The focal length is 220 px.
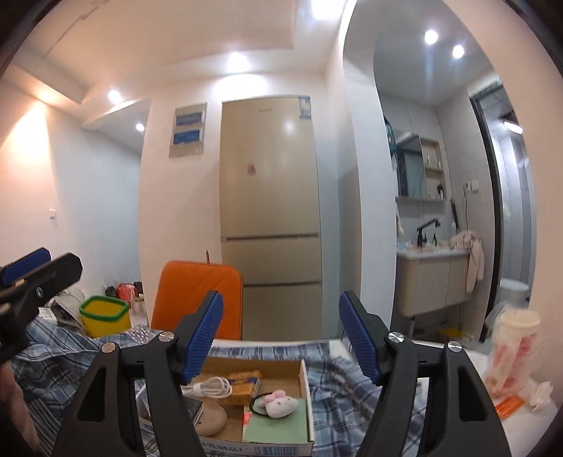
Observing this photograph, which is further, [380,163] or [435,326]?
[435,326]

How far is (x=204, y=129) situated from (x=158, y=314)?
1540 mm

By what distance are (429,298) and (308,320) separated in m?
0.89

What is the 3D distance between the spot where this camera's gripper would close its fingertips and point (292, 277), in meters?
1.00

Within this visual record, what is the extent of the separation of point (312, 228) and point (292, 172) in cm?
31.1

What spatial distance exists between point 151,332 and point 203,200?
4.284 ft

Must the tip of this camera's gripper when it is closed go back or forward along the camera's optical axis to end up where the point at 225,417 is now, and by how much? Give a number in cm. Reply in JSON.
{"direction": "forward", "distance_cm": 8.4}

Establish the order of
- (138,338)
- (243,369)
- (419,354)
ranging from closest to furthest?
(419,354) → (243,369) → (138,338)

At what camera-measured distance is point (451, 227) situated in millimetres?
1522

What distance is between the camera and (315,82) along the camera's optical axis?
5.222ft

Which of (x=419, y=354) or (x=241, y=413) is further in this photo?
(x=241, y=413)

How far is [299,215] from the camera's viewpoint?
1.10 metres

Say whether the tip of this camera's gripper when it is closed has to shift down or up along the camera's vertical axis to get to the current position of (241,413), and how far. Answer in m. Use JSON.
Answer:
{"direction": "down", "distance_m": 0.226}

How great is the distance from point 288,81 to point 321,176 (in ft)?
3.21

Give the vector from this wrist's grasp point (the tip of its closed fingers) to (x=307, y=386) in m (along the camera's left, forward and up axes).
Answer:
(-0.037, 0.131, -0.182)

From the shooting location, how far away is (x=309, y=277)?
1110 mm

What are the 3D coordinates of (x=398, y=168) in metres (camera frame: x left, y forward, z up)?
(-1.013, 1.612, 0.591)

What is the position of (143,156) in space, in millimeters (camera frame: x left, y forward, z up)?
(1264, 1589, 735)

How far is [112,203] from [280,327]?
2990 millimetres

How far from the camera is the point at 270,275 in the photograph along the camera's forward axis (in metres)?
1.11

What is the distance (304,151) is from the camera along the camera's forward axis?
1.10m

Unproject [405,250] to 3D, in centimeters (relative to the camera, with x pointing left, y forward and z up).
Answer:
(-87.9, 134.9, -9.3)

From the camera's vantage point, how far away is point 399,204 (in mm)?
1622

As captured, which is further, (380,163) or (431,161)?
(431,161)

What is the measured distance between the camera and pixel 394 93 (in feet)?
5.20

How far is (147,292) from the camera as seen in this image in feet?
5.33

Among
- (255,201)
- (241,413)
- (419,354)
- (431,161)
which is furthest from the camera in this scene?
(431,161)
